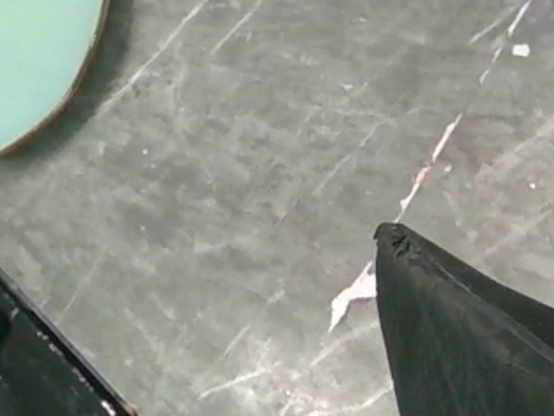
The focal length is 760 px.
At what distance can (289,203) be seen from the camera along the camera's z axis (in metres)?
0.387

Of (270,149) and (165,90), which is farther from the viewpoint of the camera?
(165,90)

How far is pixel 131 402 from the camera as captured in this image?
41.4 cm

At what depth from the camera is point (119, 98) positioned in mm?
451

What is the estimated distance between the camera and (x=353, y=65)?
0.381 m

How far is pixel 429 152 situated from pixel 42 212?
24.5 centimetres

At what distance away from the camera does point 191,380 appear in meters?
0.399

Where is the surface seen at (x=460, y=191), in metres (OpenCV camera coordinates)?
(0.080, -0.008, 0.348)

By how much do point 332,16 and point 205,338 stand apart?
0.179 metres

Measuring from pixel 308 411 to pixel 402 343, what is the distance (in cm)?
24.4

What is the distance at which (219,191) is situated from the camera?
0.408 m

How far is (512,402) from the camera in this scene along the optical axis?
0.090 metres

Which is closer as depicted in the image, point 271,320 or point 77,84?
point 271,320

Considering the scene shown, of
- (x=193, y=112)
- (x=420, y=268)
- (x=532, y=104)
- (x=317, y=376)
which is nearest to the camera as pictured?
(x=420, y=268)

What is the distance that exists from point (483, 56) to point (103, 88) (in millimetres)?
226

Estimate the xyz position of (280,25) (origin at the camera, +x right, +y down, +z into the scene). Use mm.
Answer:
(1, -98, 405)

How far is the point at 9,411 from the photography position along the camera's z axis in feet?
1.483

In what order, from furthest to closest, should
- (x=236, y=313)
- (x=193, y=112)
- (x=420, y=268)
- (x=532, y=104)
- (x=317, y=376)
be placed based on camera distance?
(x=193, y=112) > (x=236, y=313) > (x=317, y=376) > (x=532, y=104) > (x=420, y=268)

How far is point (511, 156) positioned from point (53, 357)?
10.91 inches

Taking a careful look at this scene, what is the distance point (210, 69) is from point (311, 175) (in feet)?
0.297

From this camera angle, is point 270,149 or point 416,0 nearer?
point 416,0

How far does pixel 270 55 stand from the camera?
1.330ft

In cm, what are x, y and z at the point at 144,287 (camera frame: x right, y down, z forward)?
(-7.5, 4.4, 42.2)
